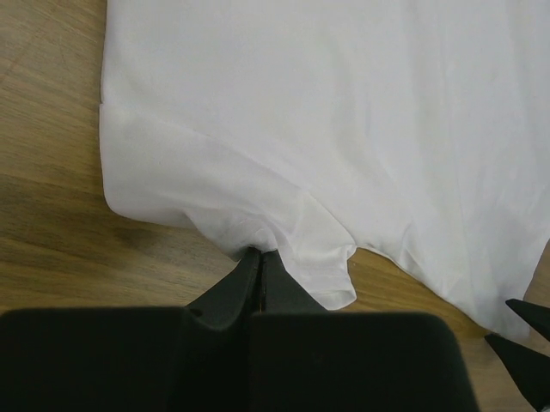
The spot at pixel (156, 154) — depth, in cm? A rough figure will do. 17 cm
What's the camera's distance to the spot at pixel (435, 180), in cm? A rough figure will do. 30 cm
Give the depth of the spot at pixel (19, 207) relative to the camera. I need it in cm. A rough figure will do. 15 cm
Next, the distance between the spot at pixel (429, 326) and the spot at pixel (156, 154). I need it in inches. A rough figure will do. 6 in
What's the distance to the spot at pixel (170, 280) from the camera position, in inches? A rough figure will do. 7 in
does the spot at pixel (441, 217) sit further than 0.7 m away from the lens nope
